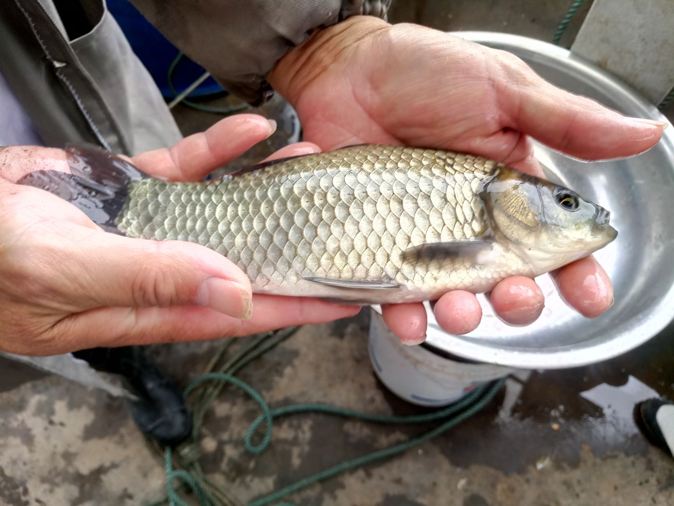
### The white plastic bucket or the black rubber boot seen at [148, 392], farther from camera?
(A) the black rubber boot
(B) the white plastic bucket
A

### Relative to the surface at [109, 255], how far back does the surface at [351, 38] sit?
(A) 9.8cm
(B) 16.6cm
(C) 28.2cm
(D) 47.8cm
C

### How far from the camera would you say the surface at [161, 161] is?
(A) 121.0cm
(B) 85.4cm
B

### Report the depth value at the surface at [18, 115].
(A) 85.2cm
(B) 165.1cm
A

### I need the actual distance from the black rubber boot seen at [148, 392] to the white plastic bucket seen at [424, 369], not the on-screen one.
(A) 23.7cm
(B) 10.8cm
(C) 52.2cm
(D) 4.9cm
C

